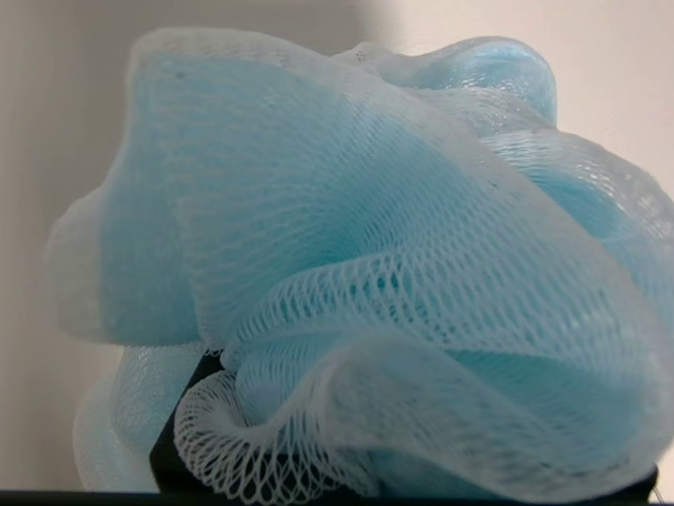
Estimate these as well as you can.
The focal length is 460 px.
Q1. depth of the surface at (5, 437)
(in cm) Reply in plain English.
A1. The distance between the lens and the surface at (5, 437) is 19.6 cm.

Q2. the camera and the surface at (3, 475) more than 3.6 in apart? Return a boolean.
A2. true

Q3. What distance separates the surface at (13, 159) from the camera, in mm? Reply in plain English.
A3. Seen from the camera, the surface at (13, 159) lies at a depth of 174 mm.

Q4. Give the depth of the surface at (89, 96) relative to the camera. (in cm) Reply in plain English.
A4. The camera sees the surface at (89, 96) at a depth of 17.4 cm.

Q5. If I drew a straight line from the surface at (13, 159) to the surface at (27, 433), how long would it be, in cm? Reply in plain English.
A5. From the surface at (13, 159) to the surface at (27, 433) it is 11.8 cm.

